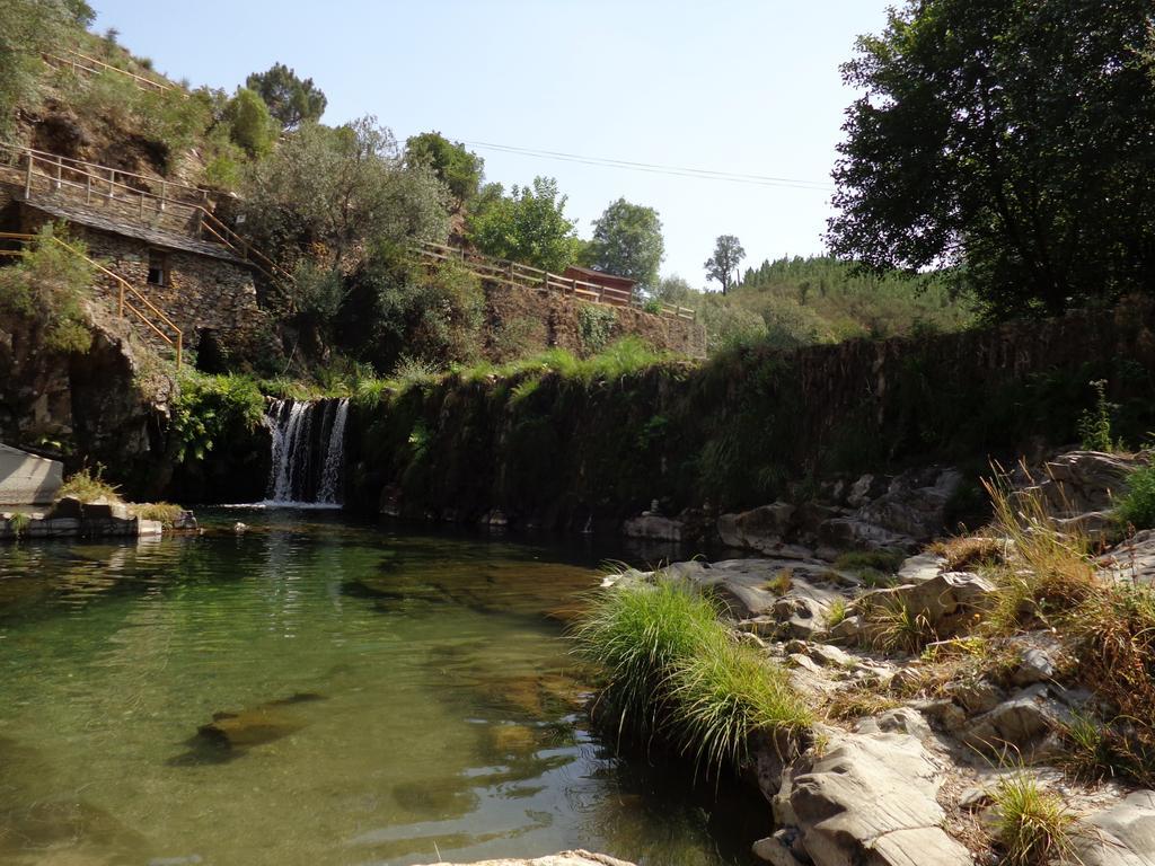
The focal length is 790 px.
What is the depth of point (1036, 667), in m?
4.16
